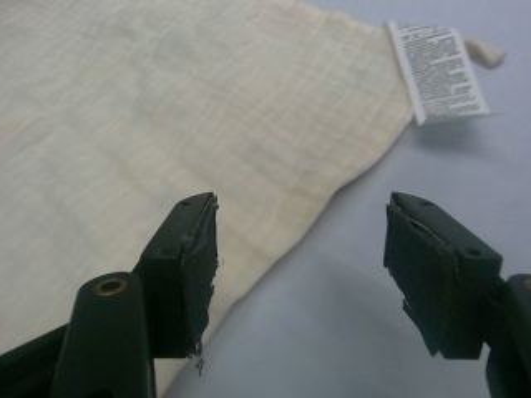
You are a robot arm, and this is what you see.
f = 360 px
Please work out how wide the label is. Use centimetres. Roughly is fine. Answer: 4
Measure the straight-line distance from the label at pixel (x=440, y=70) to the towel at pixel (x=126, y=125). Use centimetres. Roughly is fine. Answer: 16
